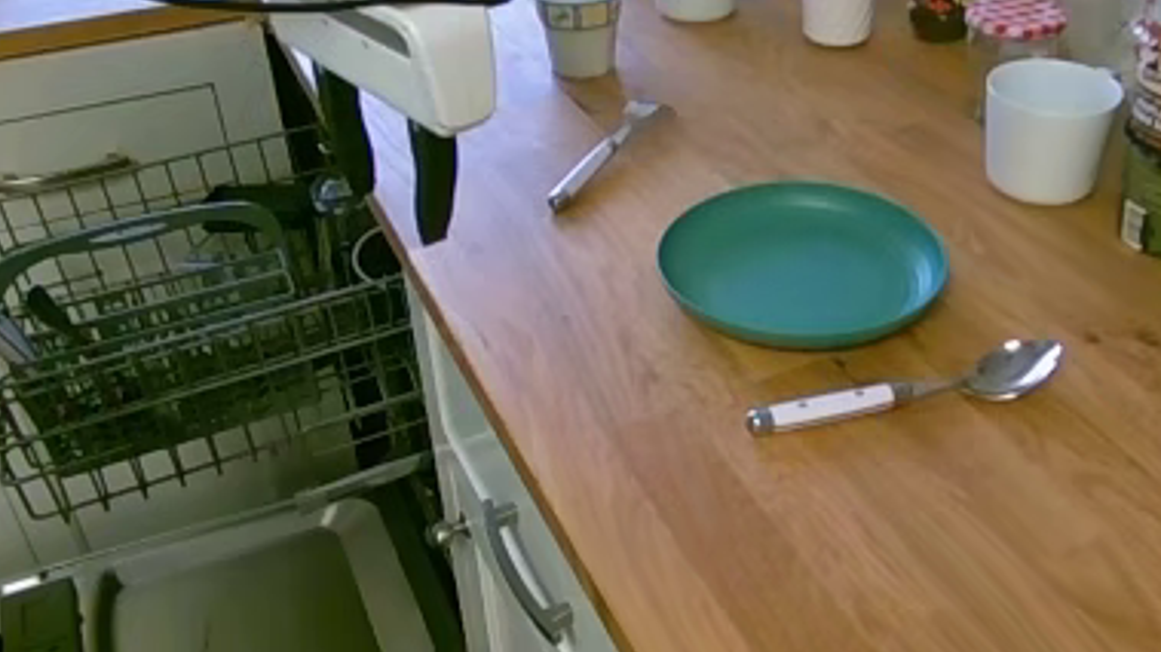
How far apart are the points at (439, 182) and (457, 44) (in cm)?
11.0
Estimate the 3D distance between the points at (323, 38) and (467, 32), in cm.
12.9
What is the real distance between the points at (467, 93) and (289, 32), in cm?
17.4
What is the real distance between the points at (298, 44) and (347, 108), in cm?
4.9
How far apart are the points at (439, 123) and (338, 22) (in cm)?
10.5
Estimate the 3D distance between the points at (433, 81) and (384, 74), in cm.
5.8
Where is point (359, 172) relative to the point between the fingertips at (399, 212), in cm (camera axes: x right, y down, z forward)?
-3.0, -2.7, 1.4
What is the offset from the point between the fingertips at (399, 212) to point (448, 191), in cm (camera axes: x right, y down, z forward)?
4.3, -1.1, -4.6
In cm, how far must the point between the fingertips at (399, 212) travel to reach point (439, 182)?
7.0
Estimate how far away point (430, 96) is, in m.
0.65
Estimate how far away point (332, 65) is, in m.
0.73
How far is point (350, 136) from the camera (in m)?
0.78
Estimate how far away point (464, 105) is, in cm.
65.9
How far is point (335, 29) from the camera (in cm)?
70.7
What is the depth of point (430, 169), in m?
0.71
